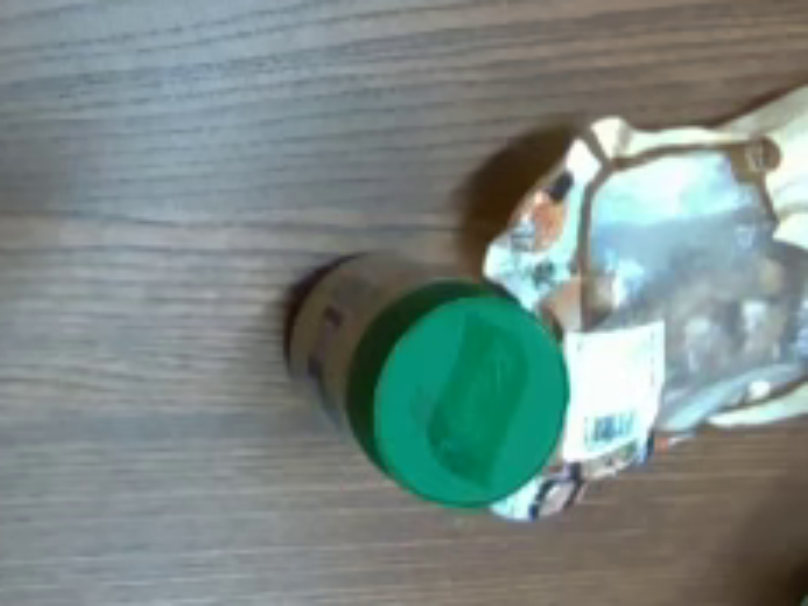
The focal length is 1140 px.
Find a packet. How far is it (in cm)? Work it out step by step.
Location: (722, 257)
Opposite edges: (671, 130), (734, 421)
Size in pixels = sqrt((734 - 671)^2 + (421 - 130)^2) = 298 px
Real size: about 12.3 cm
Depth = focal length * real size / size in pixels = 1140 * 12.3 / 298 = 47.1 cm
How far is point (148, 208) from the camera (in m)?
0.391
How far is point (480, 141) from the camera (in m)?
0.426
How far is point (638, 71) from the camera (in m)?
0.444
